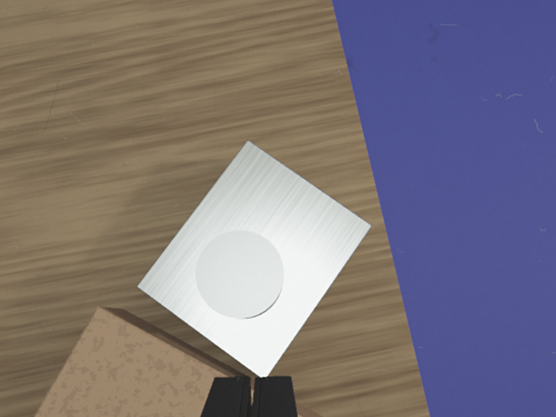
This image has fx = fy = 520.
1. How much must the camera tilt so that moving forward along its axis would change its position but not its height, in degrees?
77°
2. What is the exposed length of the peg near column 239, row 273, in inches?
0.9 inches
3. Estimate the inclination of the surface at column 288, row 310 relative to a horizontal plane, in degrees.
0°
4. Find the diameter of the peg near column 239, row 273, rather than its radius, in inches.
1.3 inches
